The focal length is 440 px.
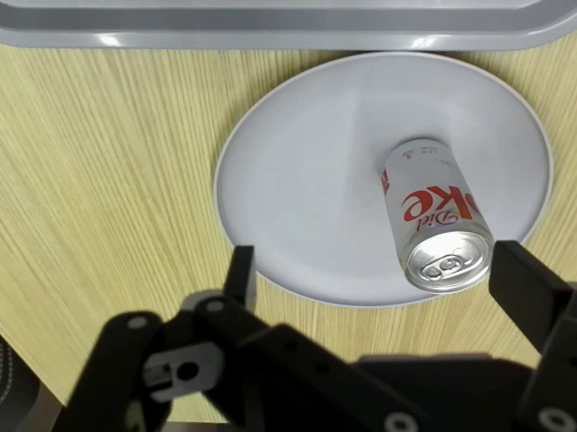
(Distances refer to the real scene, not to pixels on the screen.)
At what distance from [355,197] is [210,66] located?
0.510 feet

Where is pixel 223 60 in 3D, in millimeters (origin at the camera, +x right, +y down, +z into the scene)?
(-44, -107, 299)

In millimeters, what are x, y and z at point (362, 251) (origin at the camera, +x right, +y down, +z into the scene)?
(69, 34, 411)

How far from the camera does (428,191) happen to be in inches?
10.78

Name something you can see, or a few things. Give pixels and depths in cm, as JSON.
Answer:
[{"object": "grey tray", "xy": [264, 39], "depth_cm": 27.1}, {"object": "can", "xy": [431, 198], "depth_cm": 26.9}, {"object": "plate", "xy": [300, 180], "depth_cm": 36.0}]

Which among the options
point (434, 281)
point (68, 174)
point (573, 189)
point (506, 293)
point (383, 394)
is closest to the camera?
point (383, 394)

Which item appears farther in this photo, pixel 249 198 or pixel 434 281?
pixel 249 198

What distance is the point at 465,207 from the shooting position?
261mm

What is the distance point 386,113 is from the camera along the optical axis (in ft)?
1.031

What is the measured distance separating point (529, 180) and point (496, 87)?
0.301ft

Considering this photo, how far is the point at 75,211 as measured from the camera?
40.5 cm

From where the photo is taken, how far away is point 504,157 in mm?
329

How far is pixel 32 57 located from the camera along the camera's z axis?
0.306 metres

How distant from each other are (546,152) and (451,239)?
0.125 m

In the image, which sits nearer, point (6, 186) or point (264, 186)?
point (264, 186)

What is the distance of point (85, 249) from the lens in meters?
0.440

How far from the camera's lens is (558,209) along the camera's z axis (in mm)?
365

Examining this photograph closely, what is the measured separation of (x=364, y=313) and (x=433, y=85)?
0.270m
